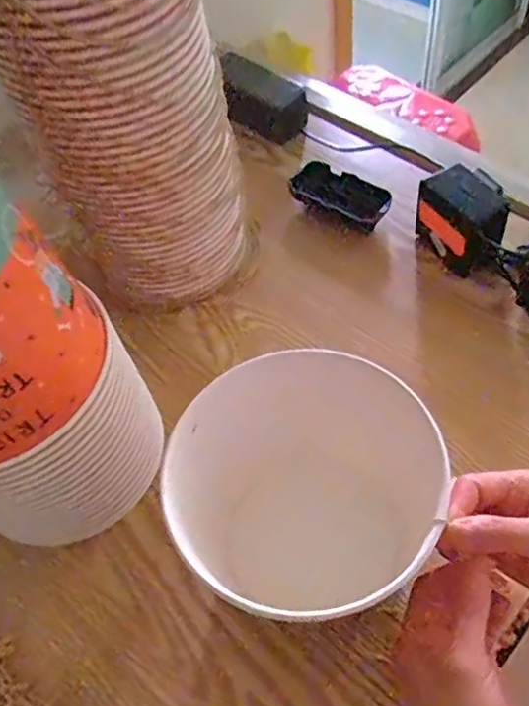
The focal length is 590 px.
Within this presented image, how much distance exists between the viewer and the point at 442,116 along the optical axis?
3.459 feet

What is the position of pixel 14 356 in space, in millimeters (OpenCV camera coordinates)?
(-134, 3, 323)

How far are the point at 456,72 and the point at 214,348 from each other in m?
2.301

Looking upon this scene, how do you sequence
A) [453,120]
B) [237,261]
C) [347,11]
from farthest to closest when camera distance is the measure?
[347,11] > [453,120] > [237,261]

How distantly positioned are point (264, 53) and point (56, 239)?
3.144 feet

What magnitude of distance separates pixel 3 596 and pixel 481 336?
45.9 centimetres

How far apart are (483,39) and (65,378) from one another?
2368 millimetres

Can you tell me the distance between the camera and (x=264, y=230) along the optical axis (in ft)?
2.085

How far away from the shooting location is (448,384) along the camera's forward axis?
0.529 metres

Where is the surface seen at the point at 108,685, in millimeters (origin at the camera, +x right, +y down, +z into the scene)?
(-108, 230, 397)

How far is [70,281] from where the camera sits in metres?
0.371

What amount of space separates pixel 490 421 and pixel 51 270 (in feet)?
1.199

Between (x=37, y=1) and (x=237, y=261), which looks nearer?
(x=37, y=1)

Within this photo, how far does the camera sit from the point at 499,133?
137.4 centimetres

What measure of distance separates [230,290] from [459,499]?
0.341 meters

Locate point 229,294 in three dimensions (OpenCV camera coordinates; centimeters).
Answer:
(-3.5, -5.8, 60.0)

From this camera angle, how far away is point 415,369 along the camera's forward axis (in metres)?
0.545

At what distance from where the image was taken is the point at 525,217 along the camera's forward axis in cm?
62.7

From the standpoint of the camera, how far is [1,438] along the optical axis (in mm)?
346

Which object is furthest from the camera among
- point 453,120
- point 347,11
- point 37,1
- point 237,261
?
point 347,11

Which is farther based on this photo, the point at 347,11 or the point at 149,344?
the point at 347,11

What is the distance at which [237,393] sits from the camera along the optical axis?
0.379 m

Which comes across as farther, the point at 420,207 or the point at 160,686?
the point at 420,207
